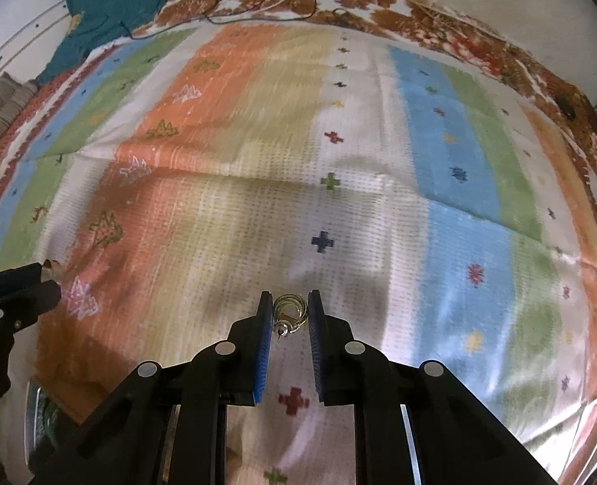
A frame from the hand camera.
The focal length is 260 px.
Input: depth check: the spot at x=239, y=449 beyond the spot at x=194, y=41? Return JSON.
Output: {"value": false}
Input: In this picture, how far from the camera is the spot at x=342, y=328 (millimeters)? Roughly is fine. Return JSON.
Output: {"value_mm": 95}
Input: Report the depth value at the spot at x=192, y=375. (in millimeters) Roughly is fine. Return JSON.
Output: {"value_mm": 64}
Input: How far does the spot at x=391, y=174 lie from the point of view of this shot (millimeters)? Roughly is fine. Return JSON.
Output: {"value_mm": 219}
Input: So how far away from us is the spot at x=190, y=193 in this picture (millimeters)? Roughly is fine. Return JSON.
Output: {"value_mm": 202}
Input: Estimate the real-world distance between the spot at x=239, y=449 and the spot at x=194, y=41. (in millimeters) Roughly is fine. Return JSON.
Output: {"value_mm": 569}
Input: depth from camera for the spot at x=357, y=279
(in millimeters) Roughly is fine. Return JSON.
Output: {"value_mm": 179}
